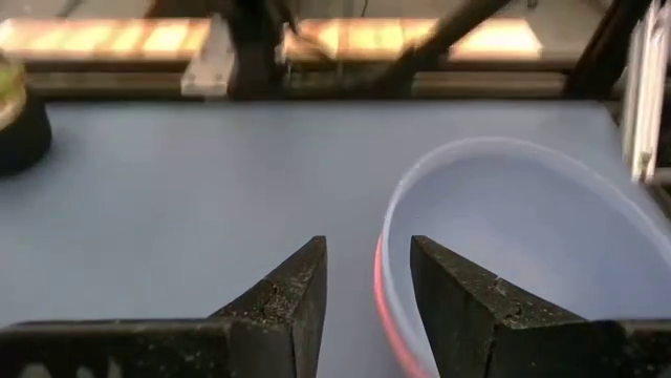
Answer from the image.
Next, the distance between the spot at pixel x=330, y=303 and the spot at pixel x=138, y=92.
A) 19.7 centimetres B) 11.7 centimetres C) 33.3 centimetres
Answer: C
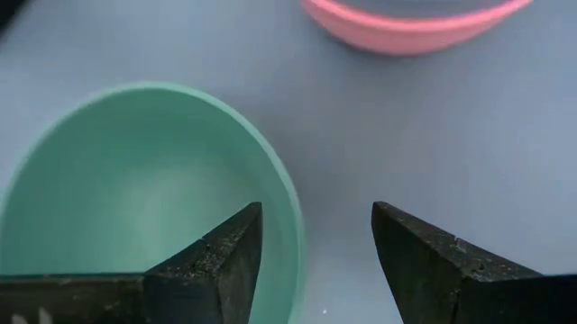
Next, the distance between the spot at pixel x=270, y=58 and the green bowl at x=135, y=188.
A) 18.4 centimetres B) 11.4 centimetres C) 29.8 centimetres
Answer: B
